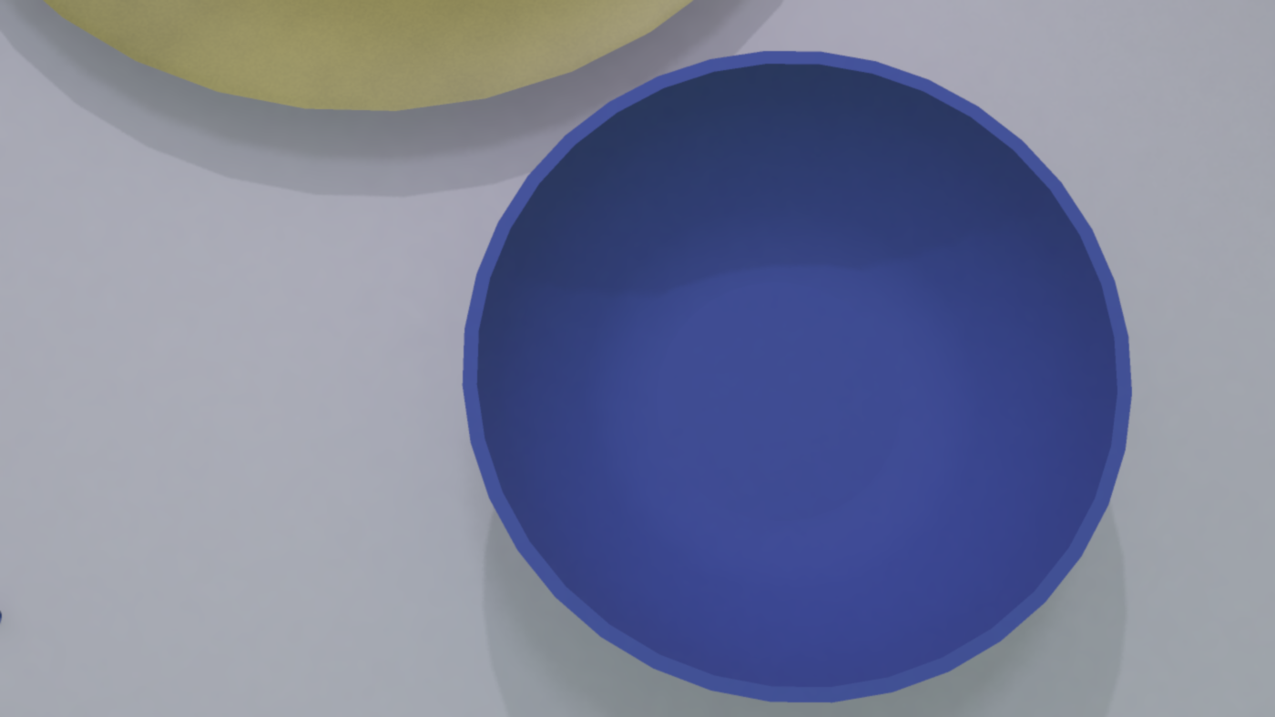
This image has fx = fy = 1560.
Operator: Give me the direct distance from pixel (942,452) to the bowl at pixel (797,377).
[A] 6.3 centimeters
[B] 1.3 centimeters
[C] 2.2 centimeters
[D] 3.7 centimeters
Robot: [D] 3.7 centimeters
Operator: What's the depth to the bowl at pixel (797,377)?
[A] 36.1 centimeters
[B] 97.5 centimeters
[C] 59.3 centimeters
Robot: [A] 36.1 centimeters
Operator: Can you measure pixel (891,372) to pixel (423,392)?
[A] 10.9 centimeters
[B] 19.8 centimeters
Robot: [A] 10.9 centimeters
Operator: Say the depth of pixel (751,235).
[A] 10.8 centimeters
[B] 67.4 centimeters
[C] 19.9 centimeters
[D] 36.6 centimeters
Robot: [D] 36.6 centimeters
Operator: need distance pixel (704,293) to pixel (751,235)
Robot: 1.8 centimeters
